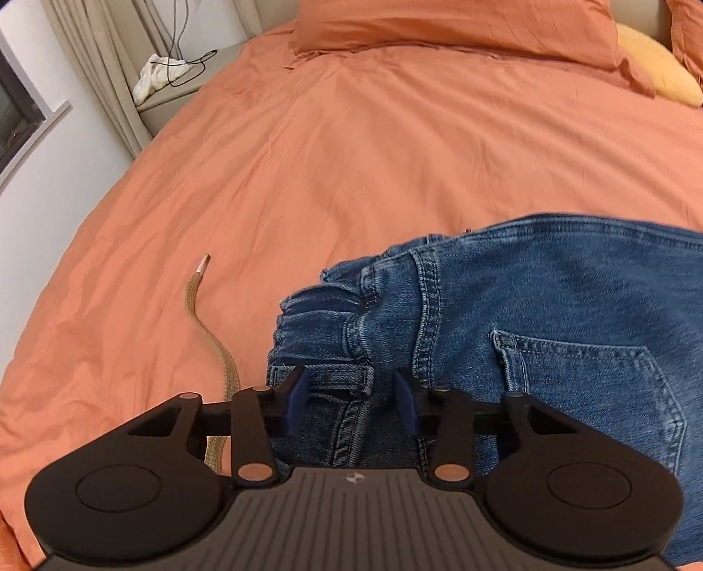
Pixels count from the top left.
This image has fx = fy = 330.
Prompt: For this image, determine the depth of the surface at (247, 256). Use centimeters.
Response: Approx. 28.9 centimeters.

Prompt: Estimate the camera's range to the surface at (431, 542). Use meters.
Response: Approx. 0.041 meters.

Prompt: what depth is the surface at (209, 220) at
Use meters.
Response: Approx. 0.326 meters.

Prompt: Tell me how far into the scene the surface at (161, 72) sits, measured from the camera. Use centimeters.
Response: Approx. 85.6 centimeters.

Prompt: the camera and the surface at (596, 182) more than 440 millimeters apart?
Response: Nope.

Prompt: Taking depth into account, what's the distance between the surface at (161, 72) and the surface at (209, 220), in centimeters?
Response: Approx. 101.7 centimeters.

